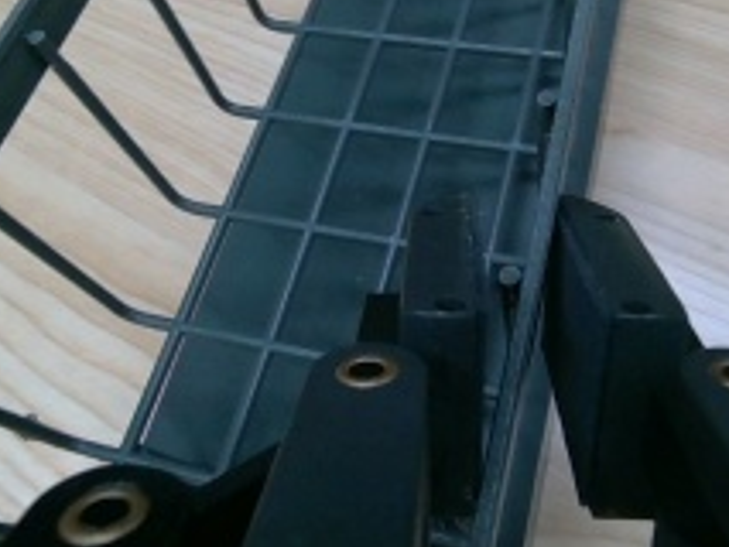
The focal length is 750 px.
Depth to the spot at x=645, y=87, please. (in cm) 21.2cm
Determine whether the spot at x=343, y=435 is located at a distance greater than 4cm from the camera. Yes
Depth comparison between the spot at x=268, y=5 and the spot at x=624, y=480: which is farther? The spot at x=268, y=5
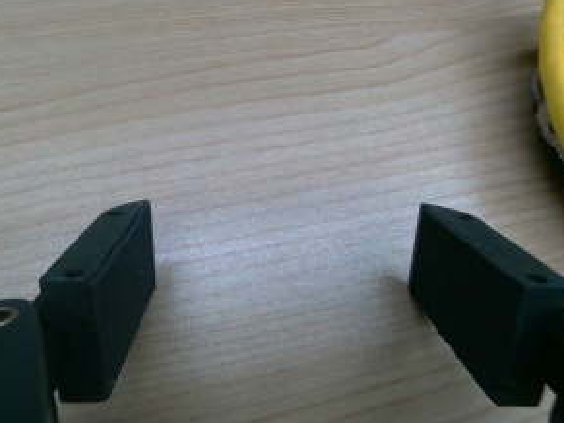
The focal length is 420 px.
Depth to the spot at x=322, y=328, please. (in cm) 10.6cm
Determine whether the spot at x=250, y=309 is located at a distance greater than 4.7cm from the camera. Yes
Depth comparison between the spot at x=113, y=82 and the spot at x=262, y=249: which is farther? The spot at x=113, y=82
